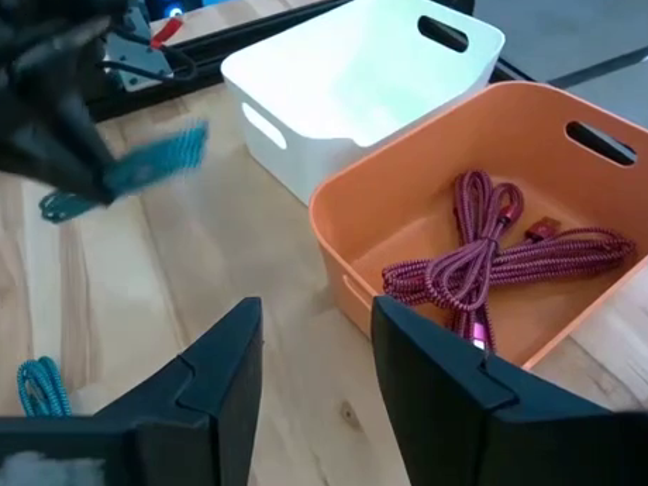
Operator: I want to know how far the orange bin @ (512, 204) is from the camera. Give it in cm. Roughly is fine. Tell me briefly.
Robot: Looks like 34 centimetres.
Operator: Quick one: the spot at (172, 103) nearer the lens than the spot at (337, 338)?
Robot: No
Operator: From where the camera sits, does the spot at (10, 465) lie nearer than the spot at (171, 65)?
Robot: Yes
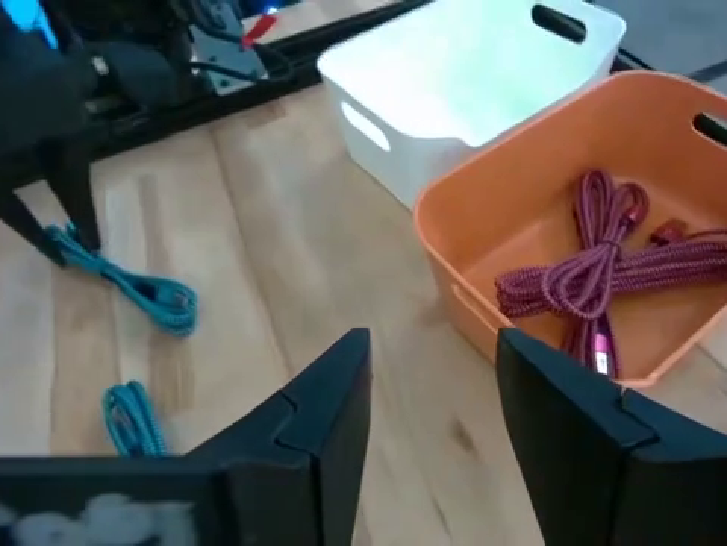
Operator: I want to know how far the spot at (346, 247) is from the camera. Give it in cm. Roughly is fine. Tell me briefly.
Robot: Looks like 35 centimetres.
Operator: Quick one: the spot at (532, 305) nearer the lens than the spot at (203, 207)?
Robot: Yes
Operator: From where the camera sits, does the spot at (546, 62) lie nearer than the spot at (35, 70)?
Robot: No
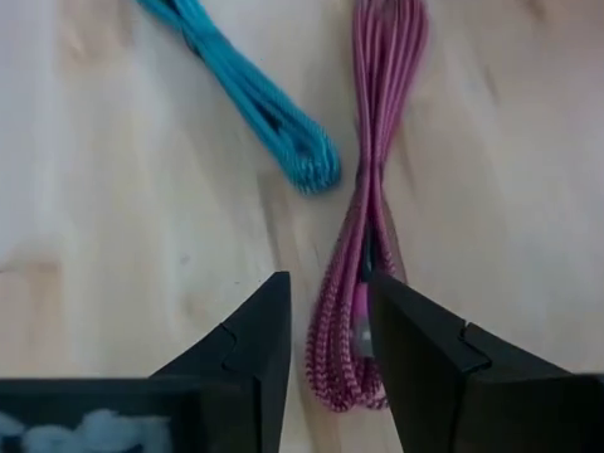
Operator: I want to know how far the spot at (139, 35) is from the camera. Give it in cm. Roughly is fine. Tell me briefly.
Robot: Looks like 19 centimetres.
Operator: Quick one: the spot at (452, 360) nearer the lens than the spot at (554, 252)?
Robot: Yes
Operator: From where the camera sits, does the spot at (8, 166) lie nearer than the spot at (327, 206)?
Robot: No
